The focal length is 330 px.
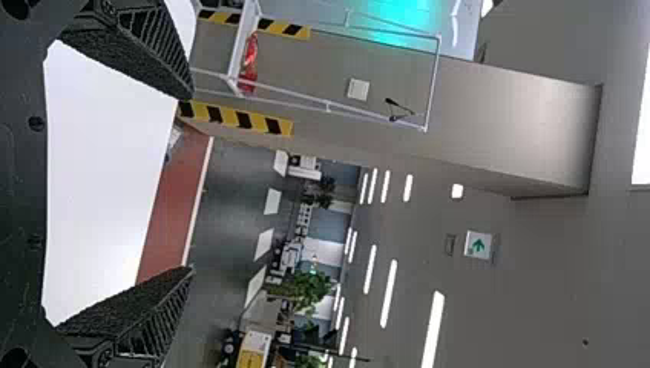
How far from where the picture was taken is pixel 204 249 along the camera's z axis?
11.513 feet

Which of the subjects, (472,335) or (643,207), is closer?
(643,207)

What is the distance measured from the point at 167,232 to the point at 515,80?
2.690 metres

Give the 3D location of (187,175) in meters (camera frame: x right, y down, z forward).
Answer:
(-1.136, -0.058, 2.739)

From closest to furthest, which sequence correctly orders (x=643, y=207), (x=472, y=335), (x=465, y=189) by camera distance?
(x=643, y=207)
(x=472, y=335)
(x=465, y=189)

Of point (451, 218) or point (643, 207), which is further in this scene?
point (451, 218)

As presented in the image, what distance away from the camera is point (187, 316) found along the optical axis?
11.056 feet

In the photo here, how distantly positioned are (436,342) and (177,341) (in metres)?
2.829

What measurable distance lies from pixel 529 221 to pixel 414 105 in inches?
54.69

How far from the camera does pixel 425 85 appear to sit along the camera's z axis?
2089 mm

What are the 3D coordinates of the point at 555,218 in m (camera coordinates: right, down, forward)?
(1.600, 0.249, 2.284)

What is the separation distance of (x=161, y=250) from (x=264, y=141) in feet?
3.764

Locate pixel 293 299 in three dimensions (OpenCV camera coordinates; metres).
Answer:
(-0.830, 3.076, 8.701)

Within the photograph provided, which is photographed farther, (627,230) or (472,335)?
(472,335)

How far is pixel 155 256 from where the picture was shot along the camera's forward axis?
96.74 inches

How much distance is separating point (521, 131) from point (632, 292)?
1016 millimetres

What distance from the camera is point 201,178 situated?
3.055 meters

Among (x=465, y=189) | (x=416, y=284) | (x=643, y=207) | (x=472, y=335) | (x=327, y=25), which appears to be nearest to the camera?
(x=643, y=207)

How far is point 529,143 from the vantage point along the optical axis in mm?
2062

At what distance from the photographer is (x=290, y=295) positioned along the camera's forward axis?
8676 millimetres

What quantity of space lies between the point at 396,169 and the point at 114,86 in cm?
240.4

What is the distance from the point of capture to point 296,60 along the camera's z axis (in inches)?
83.06

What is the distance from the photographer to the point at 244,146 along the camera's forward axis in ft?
14.095
